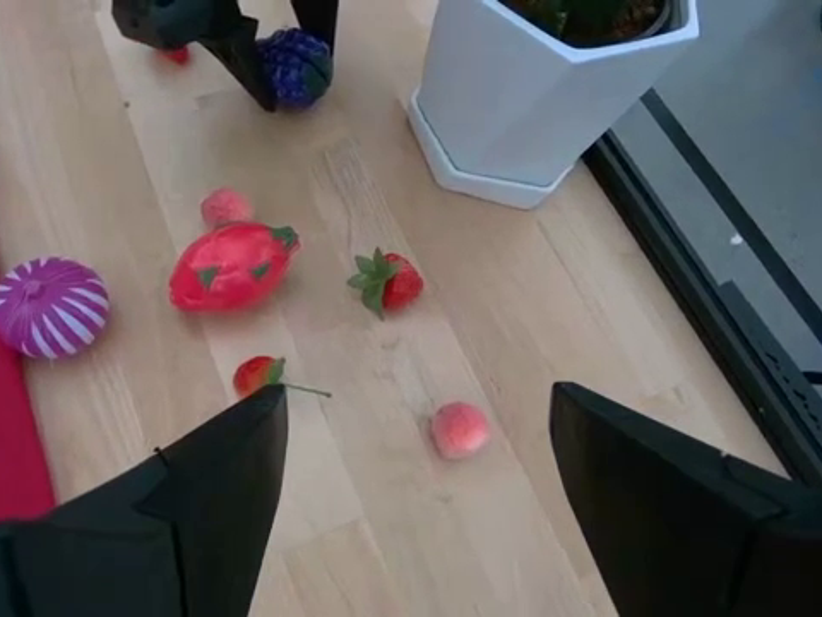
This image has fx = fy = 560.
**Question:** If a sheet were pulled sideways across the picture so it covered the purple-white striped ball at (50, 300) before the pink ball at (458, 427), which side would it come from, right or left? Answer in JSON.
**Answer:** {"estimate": "left"}

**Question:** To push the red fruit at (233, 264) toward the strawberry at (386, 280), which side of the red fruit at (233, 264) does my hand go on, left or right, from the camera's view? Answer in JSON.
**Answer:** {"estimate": "left"}

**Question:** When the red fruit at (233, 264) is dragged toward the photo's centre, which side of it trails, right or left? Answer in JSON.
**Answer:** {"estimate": "left"}

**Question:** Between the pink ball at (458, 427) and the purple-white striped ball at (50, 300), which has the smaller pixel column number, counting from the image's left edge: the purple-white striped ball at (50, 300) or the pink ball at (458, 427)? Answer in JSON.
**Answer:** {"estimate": "the purple-white striped ball"}

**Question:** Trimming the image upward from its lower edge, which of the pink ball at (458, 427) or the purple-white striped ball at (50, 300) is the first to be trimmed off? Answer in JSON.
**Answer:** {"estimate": "the pink ball"}

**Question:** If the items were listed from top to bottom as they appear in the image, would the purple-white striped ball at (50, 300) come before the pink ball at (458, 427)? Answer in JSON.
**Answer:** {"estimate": "yes"}

